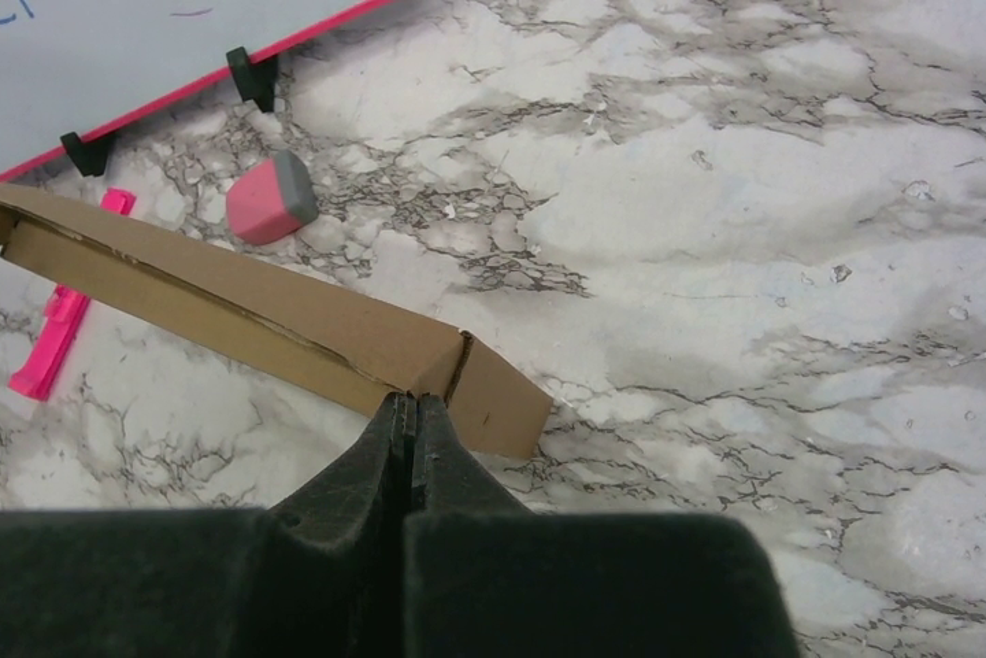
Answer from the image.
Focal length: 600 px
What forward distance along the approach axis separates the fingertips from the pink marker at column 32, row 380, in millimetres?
~153 mm.

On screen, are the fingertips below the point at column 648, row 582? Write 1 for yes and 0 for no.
0.

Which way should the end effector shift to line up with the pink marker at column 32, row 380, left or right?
Left.

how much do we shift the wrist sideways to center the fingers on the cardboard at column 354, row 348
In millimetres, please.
18 mm left.

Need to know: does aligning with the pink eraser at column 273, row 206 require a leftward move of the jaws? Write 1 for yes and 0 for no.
1

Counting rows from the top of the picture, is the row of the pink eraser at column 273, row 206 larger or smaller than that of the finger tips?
Smaller.

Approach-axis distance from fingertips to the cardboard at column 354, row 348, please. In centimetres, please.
~1.7 cm.

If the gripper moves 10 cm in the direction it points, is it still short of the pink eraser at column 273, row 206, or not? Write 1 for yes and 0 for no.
1

